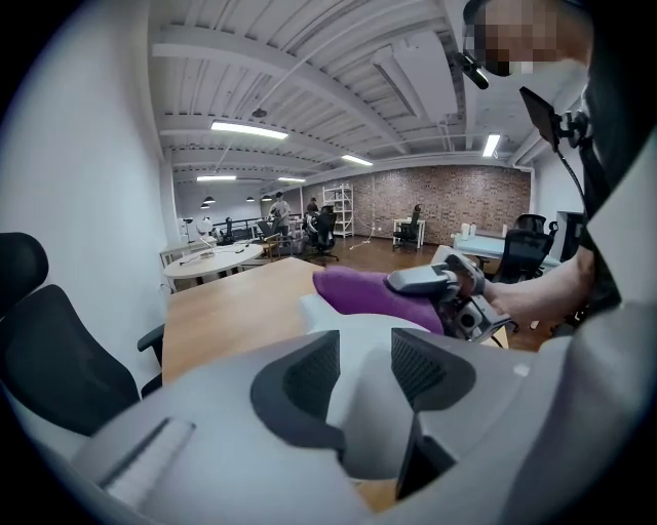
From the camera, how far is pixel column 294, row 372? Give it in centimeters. In camera coordinates, pixel column 294, row 372 has a depth of 6.7cm.
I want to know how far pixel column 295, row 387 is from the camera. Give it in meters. Pixel column 295, row 387 appears at a camera distance of 0.065m.
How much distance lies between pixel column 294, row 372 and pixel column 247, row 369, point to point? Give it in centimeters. Measured point to point, pixel column 294, row 372 and pixel column 247, row 369 are 2.3cm apart.
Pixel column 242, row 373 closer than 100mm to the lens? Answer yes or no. yes
